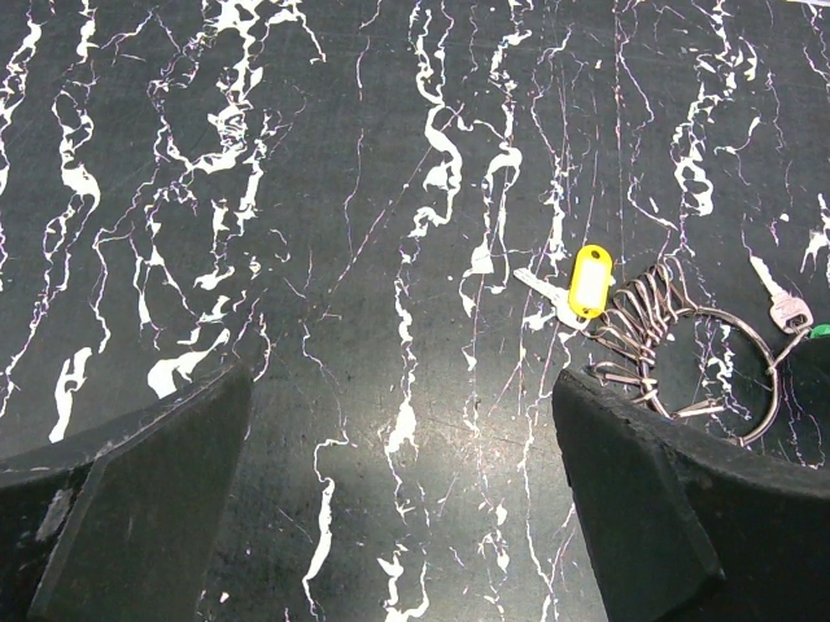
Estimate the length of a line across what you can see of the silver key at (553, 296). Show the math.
Real size ≈ 4.9 cm
Edges: (525, 268), (584, 327)
Size in the image = √((584 − 525)² + (327 − 268)²) = 83 px
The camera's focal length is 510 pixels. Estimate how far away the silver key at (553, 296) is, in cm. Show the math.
Depth = focal length × real size / size in the image = 510 × 4.9 / 83 = 30.1 cm
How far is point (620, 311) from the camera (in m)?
0.300
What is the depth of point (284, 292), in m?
0.291
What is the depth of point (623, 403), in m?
0.111
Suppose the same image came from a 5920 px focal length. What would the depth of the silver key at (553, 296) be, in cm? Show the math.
Depth = focal length × real size / size in the image = 5920 × 4.9 / 83 = 349.5 cm
